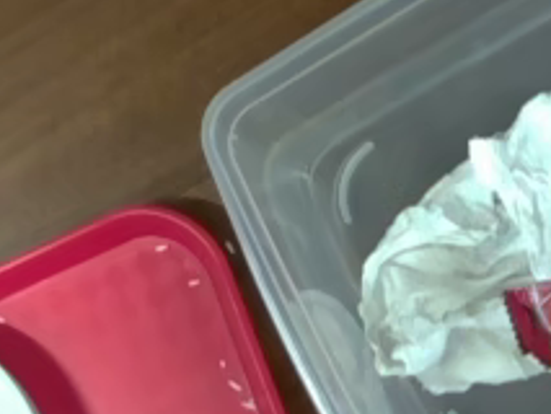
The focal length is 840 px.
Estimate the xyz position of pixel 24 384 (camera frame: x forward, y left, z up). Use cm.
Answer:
(42.6, 12.8, -9.0)

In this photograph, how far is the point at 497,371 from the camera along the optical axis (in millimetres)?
352

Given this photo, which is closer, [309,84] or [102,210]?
[309,84]

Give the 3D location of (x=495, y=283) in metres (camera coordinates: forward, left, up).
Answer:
(0.345, -0.087, -0.030)

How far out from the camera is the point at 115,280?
1.371 ft

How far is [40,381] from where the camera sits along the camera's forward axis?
42.4cm

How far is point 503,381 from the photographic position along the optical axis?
353 mm

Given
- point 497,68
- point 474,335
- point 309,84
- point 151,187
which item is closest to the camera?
point 309,84

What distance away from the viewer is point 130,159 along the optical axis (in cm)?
42.8

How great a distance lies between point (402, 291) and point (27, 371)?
0.199 metres

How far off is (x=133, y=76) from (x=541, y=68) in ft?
0.658

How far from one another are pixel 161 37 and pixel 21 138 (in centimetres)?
9.6

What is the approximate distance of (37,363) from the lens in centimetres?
42.6

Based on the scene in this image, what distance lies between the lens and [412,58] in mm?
368

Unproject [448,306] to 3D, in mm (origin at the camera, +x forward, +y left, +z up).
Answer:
(350, -69, -40)

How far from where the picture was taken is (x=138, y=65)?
434 millimetres

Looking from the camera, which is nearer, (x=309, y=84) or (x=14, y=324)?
(x=309, y=84)

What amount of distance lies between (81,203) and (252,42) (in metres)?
0.121

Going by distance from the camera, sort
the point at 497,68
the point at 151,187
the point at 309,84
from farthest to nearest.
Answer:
the point at 151,187
the point at 497,68
the point at 309,84

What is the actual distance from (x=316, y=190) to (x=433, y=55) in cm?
8.0

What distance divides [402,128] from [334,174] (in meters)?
0.037

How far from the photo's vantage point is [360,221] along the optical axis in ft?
1.266

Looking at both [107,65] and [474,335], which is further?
[107,65]
